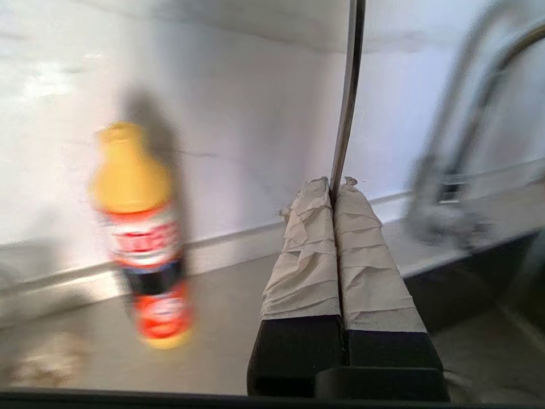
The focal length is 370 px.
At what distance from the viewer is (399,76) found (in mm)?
428

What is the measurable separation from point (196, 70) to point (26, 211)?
0.203 m

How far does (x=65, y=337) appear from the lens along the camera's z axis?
0.386 metres

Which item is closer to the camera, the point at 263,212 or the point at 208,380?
the point at 208,380

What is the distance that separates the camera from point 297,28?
34.8cm

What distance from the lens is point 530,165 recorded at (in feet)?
2.217

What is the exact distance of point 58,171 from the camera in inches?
13.37

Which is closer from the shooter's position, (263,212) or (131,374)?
(131,374)

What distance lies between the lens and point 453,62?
444 mm

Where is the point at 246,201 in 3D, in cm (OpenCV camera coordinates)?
(-3.1, -0.4, 45.5)

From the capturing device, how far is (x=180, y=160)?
38.5 centimetres

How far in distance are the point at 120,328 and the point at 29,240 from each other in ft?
0.432

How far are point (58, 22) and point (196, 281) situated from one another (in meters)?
0.312

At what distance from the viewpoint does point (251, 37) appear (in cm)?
33.7

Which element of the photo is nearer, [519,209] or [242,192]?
[242,192]

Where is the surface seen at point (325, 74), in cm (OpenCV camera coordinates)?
(5.7, -13.7, 38.9)

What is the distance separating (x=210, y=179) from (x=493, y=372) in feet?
2.013
